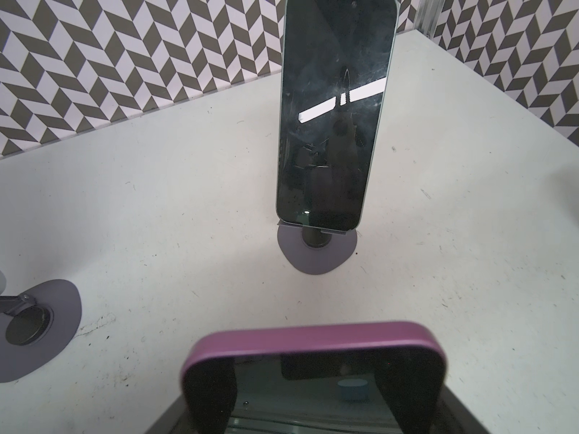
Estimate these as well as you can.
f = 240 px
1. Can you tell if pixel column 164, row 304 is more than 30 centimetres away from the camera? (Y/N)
N
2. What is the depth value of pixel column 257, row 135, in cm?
36.1 centimetres or so.
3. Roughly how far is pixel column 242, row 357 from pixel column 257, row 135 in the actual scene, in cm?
Approximately 33.3 centimetres.
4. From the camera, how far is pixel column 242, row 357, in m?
Somewhere near 0.061 metres.
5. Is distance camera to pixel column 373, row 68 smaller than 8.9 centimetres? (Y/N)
N
